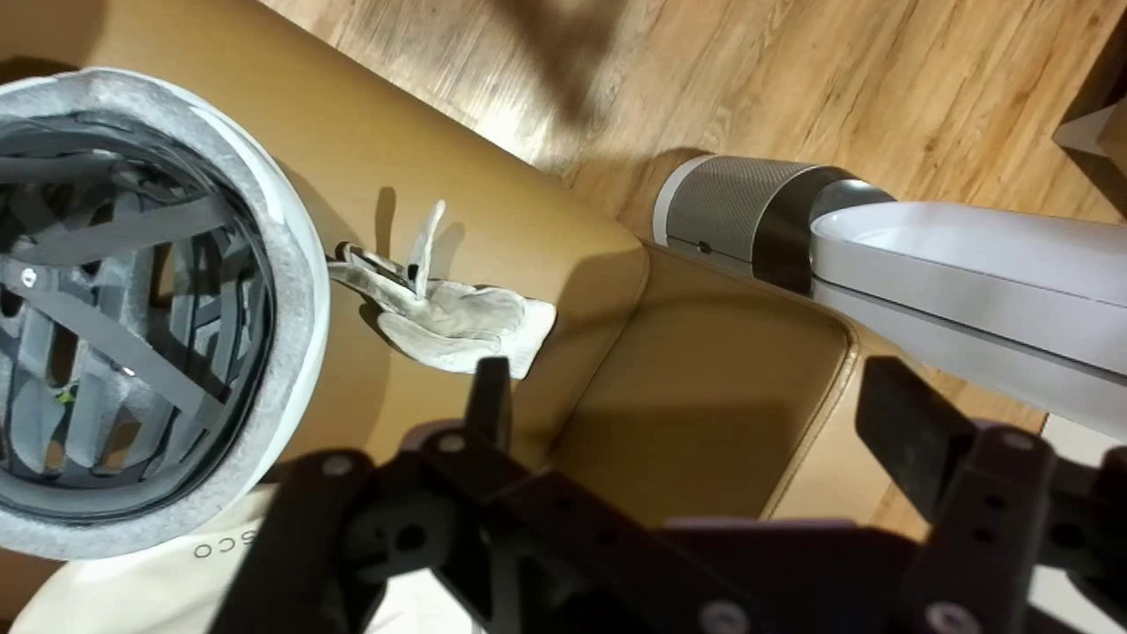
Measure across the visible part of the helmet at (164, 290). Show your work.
True size ≈ 25.6 cm
Edges: (164, 82), (164, 541)
Size in pixels = 541 - 82 = 459 px
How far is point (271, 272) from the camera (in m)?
0.375
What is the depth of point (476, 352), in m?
0.543
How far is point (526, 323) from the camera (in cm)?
56.2
